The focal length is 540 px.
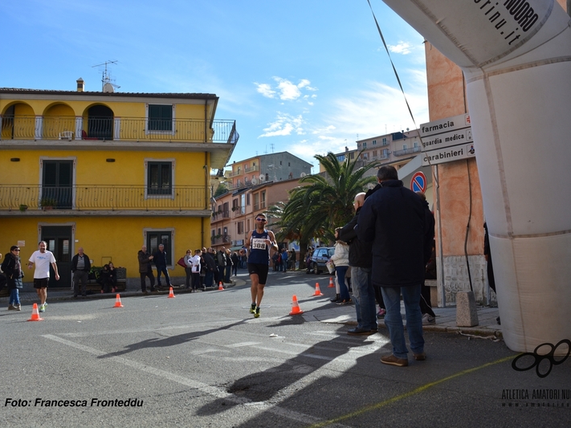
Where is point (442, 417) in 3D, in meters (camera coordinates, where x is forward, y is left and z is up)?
(3.58, -1.04, -1.35)

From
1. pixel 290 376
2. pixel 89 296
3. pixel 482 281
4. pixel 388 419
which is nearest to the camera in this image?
pixel 388 419

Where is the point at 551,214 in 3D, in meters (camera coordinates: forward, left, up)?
(5.18, -2.56, -0.01)

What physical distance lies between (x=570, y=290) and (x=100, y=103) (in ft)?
98.2

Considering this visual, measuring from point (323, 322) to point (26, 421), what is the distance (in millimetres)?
5947

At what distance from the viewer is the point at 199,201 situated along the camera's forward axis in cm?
3052

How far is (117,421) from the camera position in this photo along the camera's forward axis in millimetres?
3853

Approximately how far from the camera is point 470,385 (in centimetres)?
435

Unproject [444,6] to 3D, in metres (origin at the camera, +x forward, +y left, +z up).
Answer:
(4.94, -1.46, 1.91)

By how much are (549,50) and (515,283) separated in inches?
92.0

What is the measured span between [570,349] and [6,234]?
29.7 meters

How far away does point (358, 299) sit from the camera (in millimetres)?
7736

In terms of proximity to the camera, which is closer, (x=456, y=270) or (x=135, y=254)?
(x=456, y=270)

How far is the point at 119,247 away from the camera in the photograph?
1167 inches

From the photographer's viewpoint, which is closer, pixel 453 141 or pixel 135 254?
pixel 453 141

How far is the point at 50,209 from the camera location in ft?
95.7

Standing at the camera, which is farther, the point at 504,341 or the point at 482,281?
the point at 482,281

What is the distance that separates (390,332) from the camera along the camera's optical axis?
5380mm

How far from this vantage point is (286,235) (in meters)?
43.6

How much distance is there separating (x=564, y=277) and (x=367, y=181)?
31236 millimetres

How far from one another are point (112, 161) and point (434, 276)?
2379cm

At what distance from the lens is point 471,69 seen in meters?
5.51

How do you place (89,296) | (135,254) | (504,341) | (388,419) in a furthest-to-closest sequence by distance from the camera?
(135,254) → (89,296) → (504,341) → (388,419)
